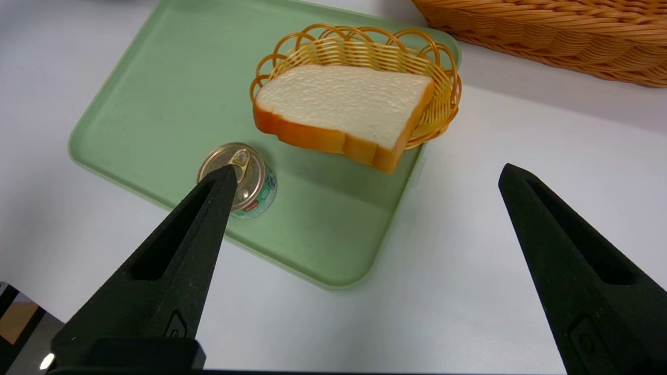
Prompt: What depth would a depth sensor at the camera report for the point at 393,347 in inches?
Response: Approx. 10.5 inches

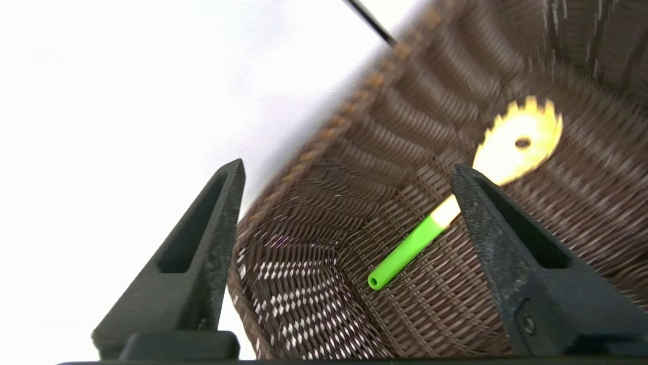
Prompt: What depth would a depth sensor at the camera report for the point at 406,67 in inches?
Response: Approx. 7.1 inches

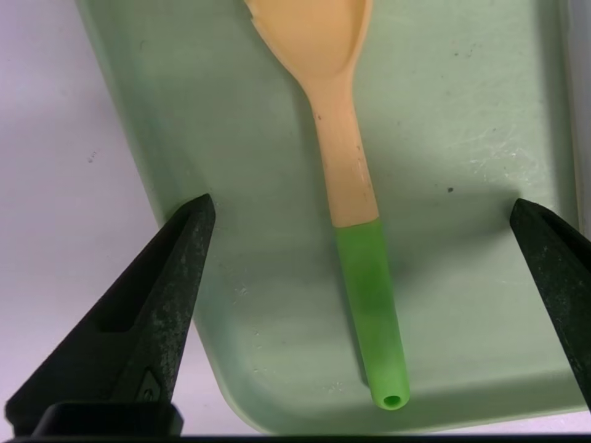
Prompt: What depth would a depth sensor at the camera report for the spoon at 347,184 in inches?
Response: Approx. 4.4 inches

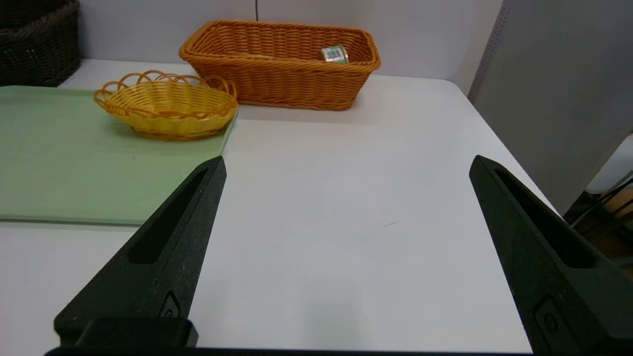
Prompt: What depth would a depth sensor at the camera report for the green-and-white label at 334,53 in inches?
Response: Approx. 20.6 inches

